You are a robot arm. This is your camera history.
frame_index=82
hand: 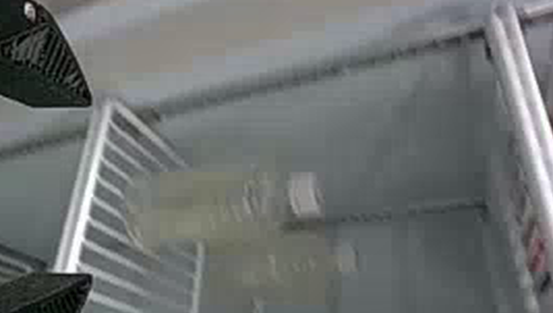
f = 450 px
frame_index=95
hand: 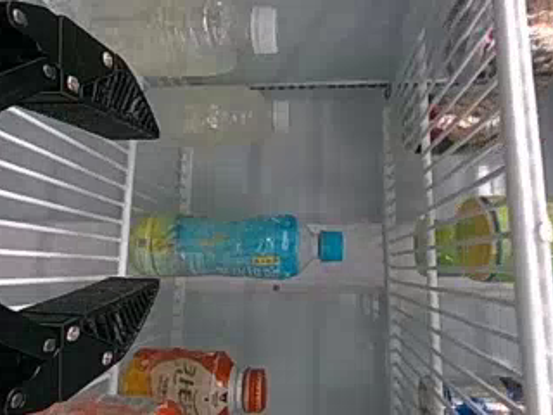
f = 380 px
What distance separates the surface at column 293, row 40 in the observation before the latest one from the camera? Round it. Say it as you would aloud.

Thirty-two centimetres.

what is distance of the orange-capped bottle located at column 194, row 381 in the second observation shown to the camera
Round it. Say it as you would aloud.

Thirty-four centimetres.

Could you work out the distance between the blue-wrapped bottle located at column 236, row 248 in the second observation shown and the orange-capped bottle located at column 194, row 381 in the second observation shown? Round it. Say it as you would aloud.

Thirteen centimetres.

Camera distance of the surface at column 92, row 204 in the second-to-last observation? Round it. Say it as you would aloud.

Thirty-two centimetres.

